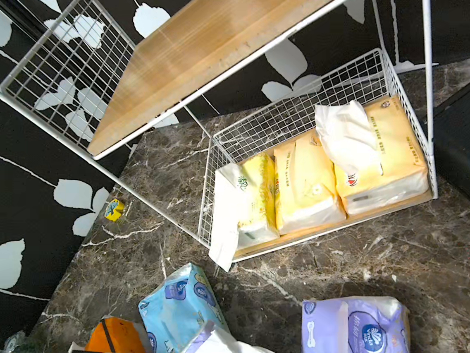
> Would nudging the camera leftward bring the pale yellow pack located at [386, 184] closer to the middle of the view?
no
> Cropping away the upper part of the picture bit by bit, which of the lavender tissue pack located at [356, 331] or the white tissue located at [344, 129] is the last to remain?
the lavender tissue pack
